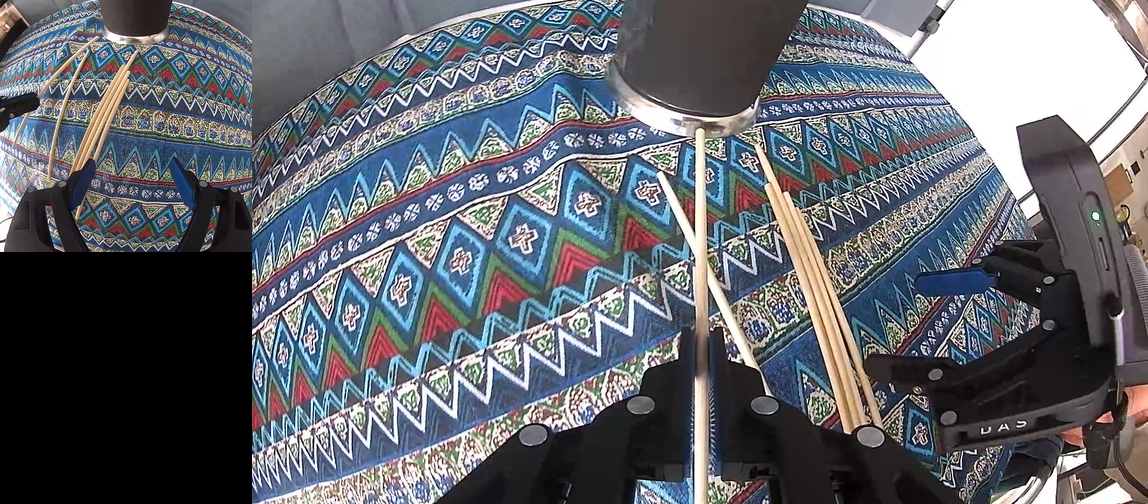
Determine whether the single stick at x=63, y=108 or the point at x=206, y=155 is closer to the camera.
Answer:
The point at x=206, y=155.
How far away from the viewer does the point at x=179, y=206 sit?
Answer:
11 centimeters.
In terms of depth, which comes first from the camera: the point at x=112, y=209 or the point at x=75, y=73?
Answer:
The point at x=112, y=209.
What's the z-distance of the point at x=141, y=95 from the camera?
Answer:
14 centimeters.
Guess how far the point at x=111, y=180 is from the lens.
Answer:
12 centimeters.
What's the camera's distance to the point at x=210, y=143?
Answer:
12 centimeters.
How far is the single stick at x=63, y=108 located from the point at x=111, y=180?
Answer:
11 centimeters.
